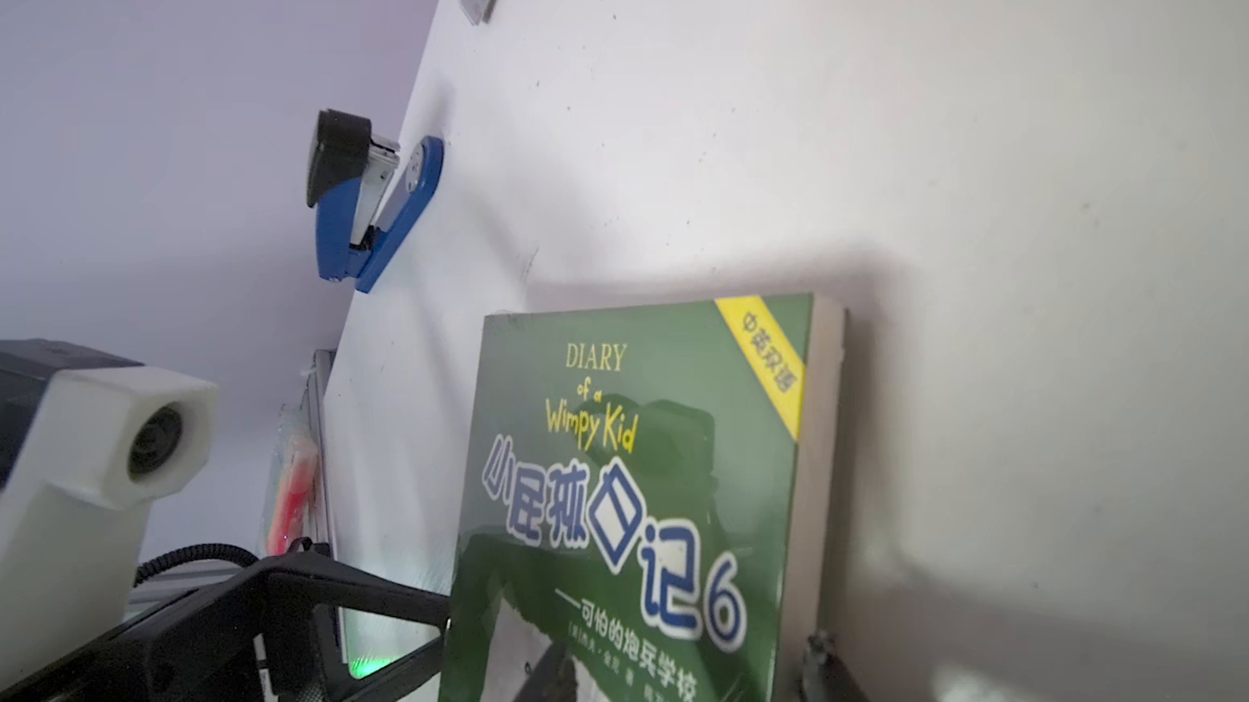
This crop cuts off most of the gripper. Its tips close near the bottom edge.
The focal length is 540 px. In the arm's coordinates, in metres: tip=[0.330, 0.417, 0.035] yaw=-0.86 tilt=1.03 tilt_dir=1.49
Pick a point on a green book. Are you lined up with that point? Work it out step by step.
Green book: pixel (643, 511)
Going straight down, the gripper lands at: (704, 667)
Offset right in the picture ≈ -0.019 m
Offset up in the picture ≈ 0.026 m
Picture right, in the arm's axes = (cos(yaw), sin(yaw)) = (cos(-0.86), sin(-0.86)) = (0.652, -0.758)
Picture up, in the arm's axes = (-sin(yaw), cos(yaw)) = (0.758, 0.652)
Move = offset right × picture right + offset up × picture up = -0.019 × (0.652, -0.758) + 0.026 × (0.758, 0.652) = (0.007, 0.031) m
Target = tip + move = (0.330, 0.417) + (0.007, 0.031) = (0.337, 0.448) m
Length of the move = √(0.007² + 0.031²) = 0.032 m
Lined up (within 0.02 m)? 0.032 ≥ 0.02, so no
